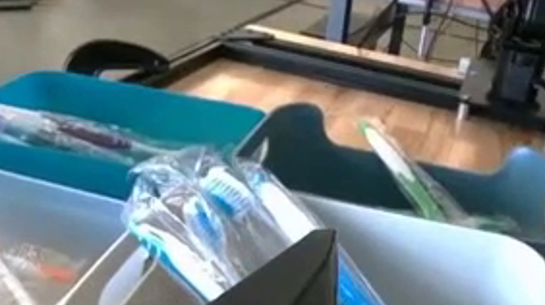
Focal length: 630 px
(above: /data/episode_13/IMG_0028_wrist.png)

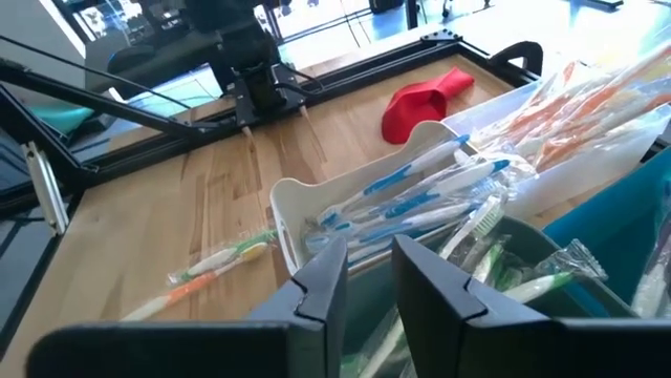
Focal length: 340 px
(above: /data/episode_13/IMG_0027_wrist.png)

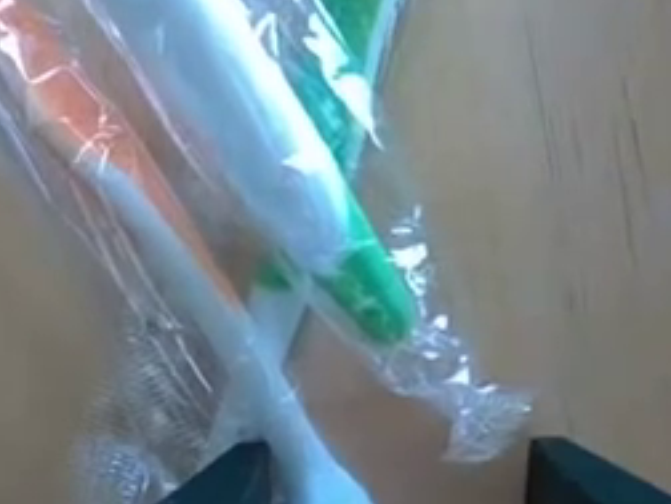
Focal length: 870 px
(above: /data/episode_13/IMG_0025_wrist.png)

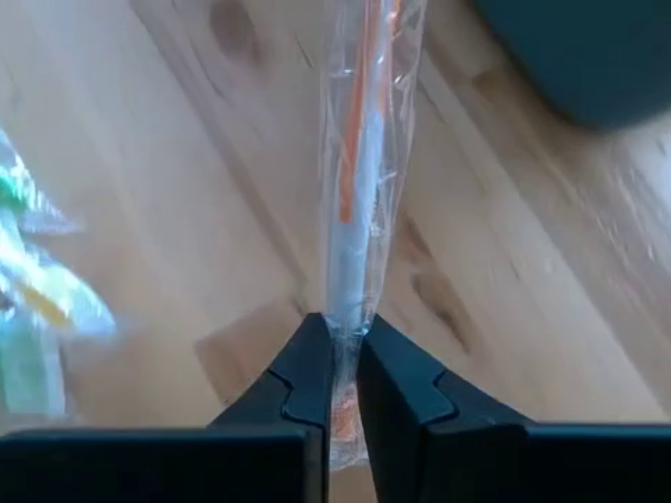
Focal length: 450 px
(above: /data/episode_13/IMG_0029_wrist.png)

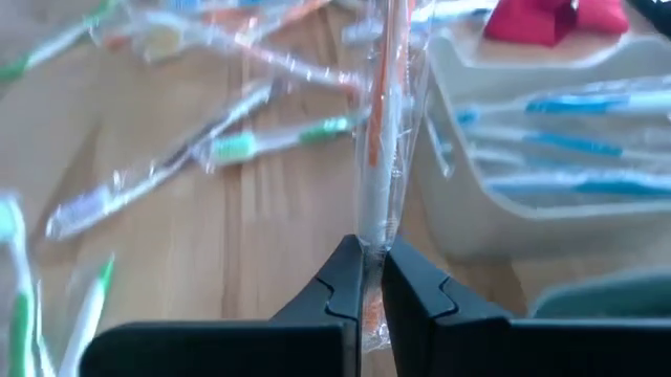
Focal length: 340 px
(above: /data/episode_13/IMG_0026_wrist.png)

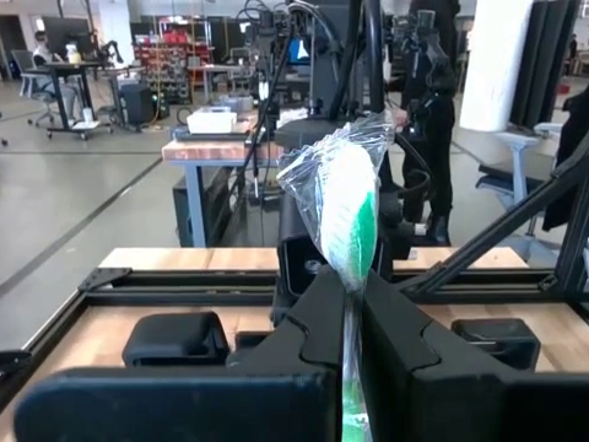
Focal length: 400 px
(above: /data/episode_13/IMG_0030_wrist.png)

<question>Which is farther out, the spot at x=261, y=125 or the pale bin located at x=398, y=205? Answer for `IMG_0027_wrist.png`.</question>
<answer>the spot at x=261, y=125</answer>
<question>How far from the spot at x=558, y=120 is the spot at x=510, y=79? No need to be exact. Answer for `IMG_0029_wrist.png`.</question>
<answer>roughly 0.03 m</answer>
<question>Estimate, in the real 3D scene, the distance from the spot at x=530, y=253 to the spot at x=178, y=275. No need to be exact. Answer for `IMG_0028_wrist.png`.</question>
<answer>roughly 0.17 m</answer>
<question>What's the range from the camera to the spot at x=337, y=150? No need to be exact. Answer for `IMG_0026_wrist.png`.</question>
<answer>roughly 0.26 m</answer>
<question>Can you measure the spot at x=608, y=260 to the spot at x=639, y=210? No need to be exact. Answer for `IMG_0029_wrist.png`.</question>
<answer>roughly 0.03 m</answer>
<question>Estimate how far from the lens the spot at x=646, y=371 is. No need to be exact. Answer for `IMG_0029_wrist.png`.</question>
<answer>roughly 0.17 m</answer>
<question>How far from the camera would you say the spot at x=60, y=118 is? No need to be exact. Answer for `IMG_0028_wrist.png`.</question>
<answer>roughly 0.46 m</answer>
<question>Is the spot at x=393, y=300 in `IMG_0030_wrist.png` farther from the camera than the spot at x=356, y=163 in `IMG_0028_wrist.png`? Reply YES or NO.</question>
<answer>NO</answer>
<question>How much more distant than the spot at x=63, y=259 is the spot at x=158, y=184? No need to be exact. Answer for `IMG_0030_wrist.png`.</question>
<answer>roughly 1.31 m</answer>
